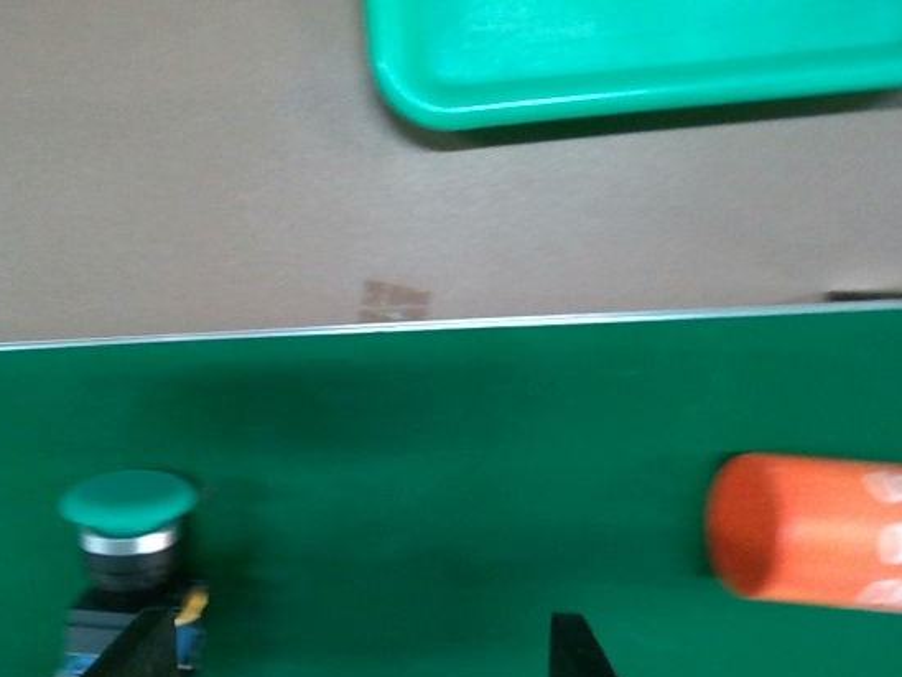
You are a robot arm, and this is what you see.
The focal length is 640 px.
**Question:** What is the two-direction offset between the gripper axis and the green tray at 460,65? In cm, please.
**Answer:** right 3.2, then up 18.3

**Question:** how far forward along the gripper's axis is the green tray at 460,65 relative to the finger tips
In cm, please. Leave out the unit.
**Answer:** 11.6

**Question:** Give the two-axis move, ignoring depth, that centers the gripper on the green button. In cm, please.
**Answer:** left 8.1, then up 2.0

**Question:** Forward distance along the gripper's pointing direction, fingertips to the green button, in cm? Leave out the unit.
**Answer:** 4.8

